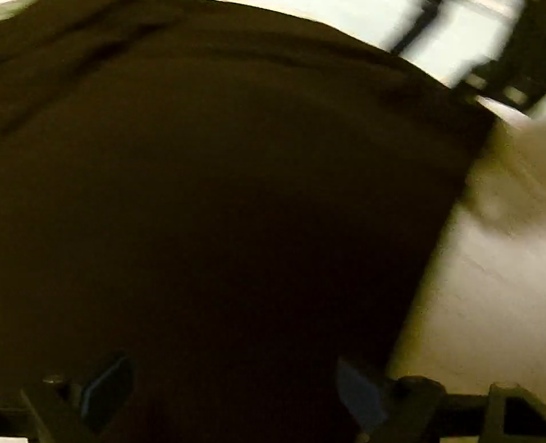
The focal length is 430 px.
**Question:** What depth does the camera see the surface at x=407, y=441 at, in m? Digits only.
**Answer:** 0.071

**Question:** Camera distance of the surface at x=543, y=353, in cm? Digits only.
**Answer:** 23.0

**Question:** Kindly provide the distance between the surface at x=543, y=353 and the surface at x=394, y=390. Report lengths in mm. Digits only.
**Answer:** 203

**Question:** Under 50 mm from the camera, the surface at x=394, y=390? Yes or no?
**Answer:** no

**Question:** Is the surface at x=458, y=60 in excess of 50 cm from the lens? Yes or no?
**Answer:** no

